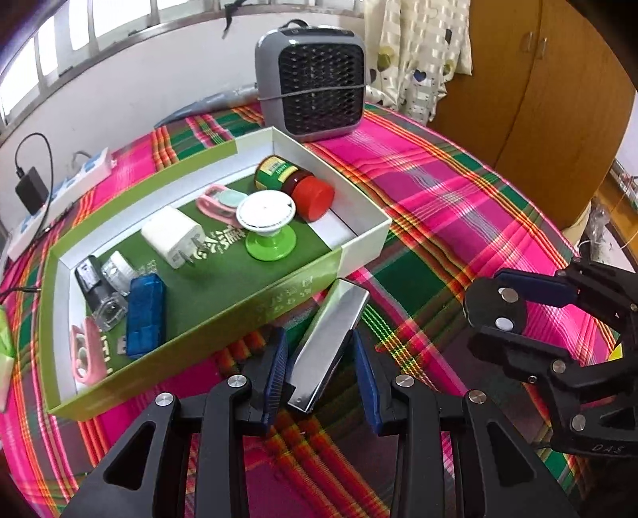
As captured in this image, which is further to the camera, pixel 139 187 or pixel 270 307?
pixel 139 187

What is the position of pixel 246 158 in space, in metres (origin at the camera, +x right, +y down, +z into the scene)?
(-0.064, -0.101, 0.199)

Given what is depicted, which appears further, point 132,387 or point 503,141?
point 503,141

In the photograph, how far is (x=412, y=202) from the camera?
0.19 m

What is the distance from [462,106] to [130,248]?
3.425ft

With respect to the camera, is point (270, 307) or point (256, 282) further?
point (256, 282)

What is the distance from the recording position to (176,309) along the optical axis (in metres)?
0.13

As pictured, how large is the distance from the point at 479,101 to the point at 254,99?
0.81m

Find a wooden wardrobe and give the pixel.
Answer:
(538, 99)

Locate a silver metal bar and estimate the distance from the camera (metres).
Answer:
(328,342), 0.119 metres

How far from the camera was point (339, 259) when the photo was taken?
125 mm

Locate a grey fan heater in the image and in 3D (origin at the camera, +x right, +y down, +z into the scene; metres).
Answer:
(313,80), at (-0.004, -0.178, 0.178)

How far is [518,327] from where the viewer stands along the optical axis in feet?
0.29

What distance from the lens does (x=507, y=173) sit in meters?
0.68

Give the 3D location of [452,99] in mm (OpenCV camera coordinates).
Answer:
(513, -656, 659)

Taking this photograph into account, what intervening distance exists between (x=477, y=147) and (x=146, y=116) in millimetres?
1056

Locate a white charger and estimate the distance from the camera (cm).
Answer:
(172,235), 13.8 cm

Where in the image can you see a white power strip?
(60,195)

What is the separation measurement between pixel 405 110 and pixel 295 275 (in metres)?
0.91

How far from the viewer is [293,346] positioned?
12.6 cm

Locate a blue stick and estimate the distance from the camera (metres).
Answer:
(146, 314), 0.113 metres

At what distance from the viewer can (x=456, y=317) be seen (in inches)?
5.28

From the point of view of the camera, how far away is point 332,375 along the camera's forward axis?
0.12 metres
